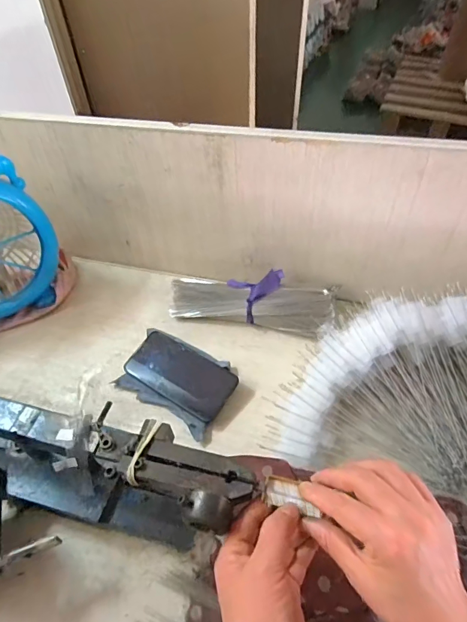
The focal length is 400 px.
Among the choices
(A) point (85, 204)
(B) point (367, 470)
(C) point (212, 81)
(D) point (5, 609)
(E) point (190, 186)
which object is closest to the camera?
(B) point (367, 470)

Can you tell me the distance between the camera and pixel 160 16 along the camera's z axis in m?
1.175

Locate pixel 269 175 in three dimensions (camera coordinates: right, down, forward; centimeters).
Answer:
(4.9, -18.4, 53.8)

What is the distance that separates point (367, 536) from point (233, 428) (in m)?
0.283

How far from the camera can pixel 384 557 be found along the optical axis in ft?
0.849

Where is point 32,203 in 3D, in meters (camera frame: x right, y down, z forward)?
(-0.302, -0.161, 0.595)

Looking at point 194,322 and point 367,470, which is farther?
point 194,322

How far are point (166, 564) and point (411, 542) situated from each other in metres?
0.288

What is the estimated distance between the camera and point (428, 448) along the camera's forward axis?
1.565ft

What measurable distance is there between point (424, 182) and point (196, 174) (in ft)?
0.995

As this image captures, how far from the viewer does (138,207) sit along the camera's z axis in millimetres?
644

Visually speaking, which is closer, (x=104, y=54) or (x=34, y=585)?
(x=34, y=585)

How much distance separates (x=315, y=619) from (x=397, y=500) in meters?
0.198

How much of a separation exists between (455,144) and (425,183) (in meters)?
0.056

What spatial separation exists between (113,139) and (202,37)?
32.83 inches

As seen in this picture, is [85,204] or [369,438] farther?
[85,204]

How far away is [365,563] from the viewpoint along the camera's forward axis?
273mm

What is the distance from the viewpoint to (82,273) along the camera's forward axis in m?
0.739

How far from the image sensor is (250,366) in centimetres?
59.3

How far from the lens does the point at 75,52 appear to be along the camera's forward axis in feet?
4.672

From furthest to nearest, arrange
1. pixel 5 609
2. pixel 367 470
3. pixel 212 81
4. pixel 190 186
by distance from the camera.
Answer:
pixel 212 81 > pixel 190 186 > pixel 5 609 > pixel 367 470

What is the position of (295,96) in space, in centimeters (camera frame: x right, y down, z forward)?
(35.8, -124.0, 228.9)

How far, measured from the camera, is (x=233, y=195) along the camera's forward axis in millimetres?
582
